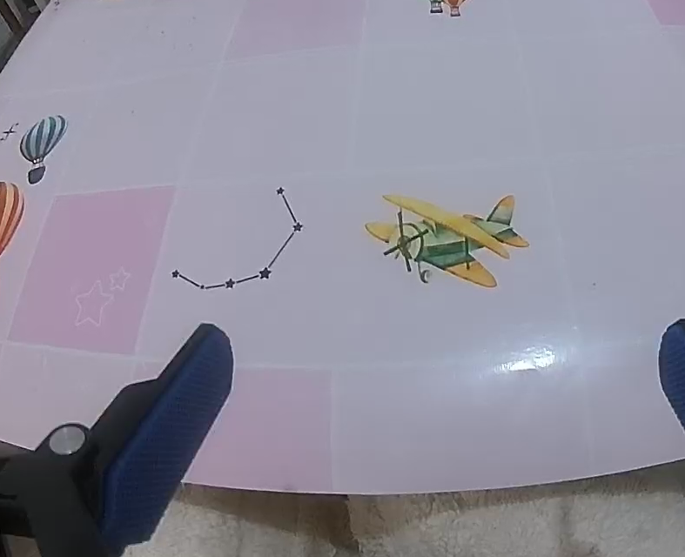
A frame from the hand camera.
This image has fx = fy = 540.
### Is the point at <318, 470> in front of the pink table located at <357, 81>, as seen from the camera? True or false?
true

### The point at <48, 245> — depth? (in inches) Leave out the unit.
11.0

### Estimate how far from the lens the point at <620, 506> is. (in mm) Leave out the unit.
184

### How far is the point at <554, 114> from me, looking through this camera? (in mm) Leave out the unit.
249

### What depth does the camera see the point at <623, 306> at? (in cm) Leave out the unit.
19.6

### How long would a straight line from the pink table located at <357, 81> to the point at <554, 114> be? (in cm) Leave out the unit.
11.3

